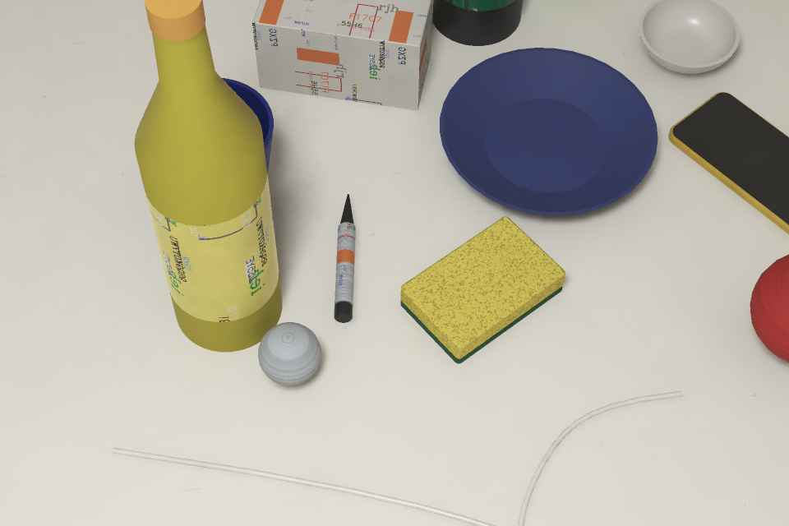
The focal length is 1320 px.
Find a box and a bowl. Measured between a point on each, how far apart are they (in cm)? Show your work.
Box: pixel (345, 48), depth ≈ 99.6 cm
Bowl: pixel (689, 34), depth ≈ 108.3 cm
Offset in the image plane ≈ 28.1 cm
Depth offset = 108.3 − 99.6 = 8.7 cm
Straight-line distance = √(offset in the image plane² + depth offset²) = √(28.1² + 8.7²) = 29.4 cm
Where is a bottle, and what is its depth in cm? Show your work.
Location: (207, 189)
Edge pixels: (142, 181), (266, 166)
Size in the image = √((266 − 142)² + (181 − 166)²) = 125 px
Real size ≈ 7.3 cm
Depth = focal length × real size ÷ size in the image = 1320 × 7.3 ÷ 125 = 77.1 cm
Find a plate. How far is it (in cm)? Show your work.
Location: (548, 131)
Edge pixels: (440, 131), (657, 131)
Size in the image = 657 − 440 = 217 px
Real size ≈ 16.5 cm
Depth = focal length × real size ÷ size in the image = 1320 × 16.5 ÷ 217 = 100.4 cm
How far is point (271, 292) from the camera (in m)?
0.891
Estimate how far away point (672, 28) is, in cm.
108.5
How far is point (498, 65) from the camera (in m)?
1.039
